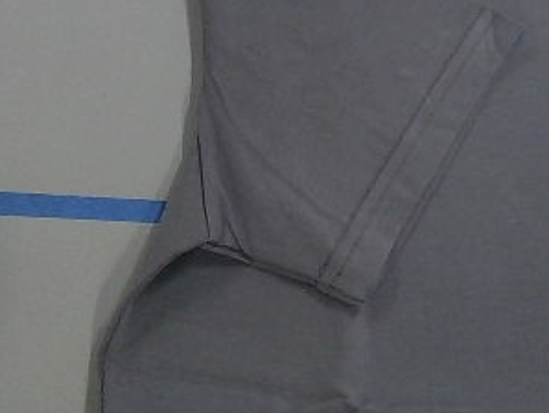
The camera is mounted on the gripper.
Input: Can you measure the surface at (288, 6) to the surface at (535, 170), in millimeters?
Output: ~142 millimeters
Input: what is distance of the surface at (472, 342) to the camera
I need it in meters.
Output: ~0.382 meters
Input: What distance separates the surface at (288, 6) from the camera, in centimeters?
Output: ~40.6 centimeters
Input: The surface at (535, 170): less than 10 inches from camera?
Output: no
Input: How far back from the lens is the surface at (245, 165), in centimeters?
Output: ~37.9 centimeters
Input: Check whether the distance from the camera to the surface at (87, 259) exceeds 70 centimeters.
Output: no
